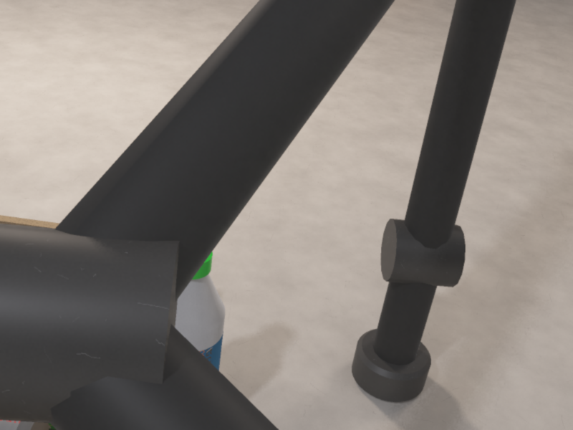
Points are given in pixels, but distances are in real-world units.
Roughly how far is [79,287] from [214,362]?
1.280 ft

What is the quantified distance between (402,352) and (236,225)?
1.004 ft

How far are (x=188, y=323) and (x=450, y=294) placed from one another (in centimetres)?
38.9

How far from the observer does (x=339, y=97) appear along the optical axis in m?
1.275

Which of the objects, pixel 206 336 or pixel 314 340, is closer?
pixel 206 336

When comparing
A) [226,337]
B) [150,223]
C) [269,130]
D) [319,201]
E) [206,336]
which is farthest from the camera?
[319,201]

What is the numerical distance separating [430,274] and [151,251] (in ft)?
1.424

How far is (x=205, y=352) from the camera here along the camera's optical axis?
1.791 ft

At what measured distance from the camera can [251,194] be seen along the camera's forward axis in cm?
23.7

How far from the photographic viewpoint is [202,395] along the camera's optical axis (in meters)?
0.186

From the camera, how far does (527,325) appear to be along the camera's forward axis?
2.599ft

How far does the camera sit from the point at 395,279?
0.606m

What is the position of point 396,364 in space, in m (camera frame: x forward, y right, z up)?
(0.658, 0.099, -0.134)

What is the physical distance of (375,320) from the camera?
30.09 inches

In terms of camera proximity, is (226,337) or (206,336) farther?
(226,337)

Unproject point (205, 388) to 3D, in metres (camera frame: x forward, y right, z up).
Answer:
(0.188, -0.021, -0.045)

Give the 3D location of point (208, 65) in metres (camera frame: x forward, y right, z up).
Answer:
(0.241, -0.026, 0.049)

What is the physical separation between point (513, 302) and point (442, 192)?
0.312 meters

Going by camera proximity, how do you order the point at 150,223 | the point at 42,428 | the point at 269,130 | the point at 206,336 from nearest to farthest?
the point at 150,223 → the point at 269,130 → the point at 42,428 → the point at 206,336

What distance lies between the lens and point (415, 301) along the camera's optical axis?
2.035ft

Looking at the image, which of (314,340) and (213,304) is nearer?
(213,304)

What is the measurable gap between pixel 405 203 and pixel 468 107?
0.454m

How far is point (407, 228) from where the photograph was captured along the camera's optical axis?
0.598 metres
